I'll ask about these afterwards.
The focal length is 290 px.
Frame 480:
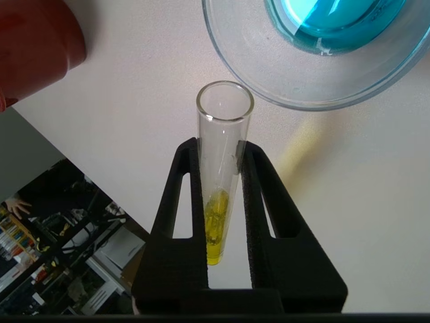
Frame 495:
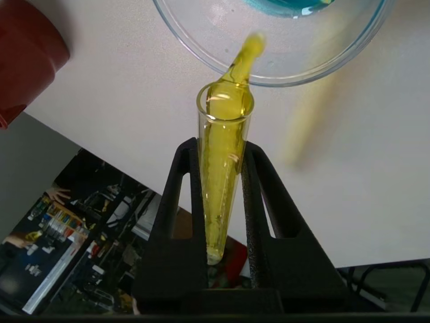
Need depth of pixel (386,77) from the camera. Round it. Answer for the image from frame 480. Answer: 0.11 m.
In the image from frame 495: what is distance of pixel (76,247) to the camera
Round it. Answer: 2.14 m.
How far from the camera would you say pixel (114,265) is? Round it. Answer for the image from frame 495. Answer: 2.62 m.
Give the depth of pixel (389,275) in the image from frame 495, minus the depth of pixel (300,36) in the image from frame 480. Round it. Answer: 1.69 m.
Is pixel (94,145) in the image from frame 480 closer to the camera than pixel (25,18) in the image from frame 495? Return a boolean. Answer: False
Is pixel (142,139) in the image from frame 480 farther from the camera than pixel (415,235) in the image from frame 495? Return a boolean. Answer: True
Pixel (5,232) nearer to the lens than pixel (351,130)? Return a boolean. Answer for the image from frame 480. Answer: False
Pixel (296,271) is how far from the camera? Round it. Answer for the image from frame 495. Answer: 0.07 m.
